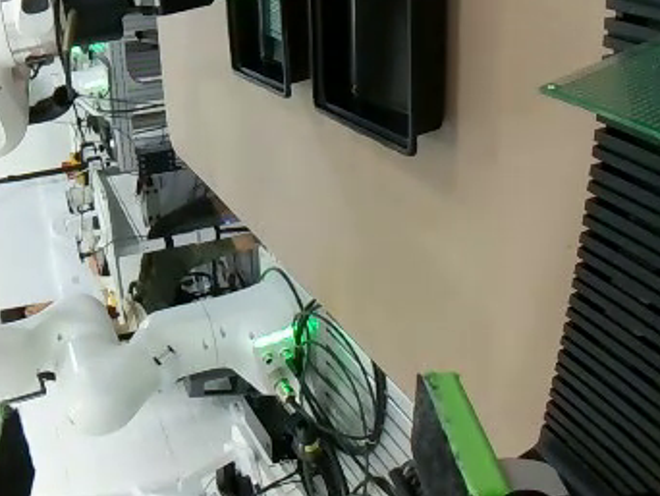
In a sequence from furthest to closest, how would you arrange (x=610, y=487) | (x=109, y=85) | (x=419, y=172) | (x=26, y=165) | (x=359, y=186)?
1. (x=26, y=165)
2. (x=109, y=85)
3. (x=359, y=186)
4. (x=419, y=172)
5. (x=610, y=487)

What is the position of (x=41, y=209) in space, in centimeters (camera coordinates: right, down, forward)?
(-117.4, -15.3, 268.1)

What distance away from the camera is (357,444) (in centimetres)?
99.5

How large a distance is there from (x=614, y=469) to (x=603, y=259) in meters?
0.10

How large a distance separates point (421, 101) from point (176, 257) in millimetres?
2761

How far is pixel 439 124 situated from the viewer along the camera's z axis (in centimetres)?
41.3

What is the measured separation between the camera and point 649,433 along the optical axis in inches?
11.15

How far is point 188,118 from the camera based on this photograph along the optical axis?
958 mm

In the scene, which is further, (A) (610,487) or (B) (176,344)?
(B) (176,344)

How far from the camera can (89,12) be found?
0.56 meters

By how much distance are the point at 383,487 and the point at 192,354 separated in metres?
0.35

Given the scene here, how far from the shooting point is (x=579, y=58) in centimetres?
30.5

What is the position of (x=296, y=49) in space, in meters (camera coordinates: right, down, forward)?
(-0.025, -0.158, 0.541)

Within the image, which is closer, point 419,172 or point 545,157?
point 545,157

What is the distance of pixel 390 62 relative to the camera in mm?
455

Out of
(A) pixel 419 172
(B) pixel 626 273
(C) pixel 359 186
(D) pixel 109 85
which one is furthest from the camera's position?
(D) pixel 109 85

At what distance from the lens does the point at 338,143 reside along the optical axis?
55.4 centimetres

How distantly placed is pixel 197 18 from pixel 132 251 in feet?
6.74

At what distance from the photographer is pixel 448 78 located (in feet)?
1.32

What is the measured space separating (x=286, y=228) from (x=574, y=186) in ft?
1.33

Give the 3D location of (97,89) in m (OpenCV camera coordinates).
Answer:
(-0.851, -0.584, 2.430)

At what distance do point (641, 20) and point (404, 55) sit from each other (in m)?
0.21

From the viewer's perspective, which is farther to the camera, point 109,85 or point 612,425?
point 109,85
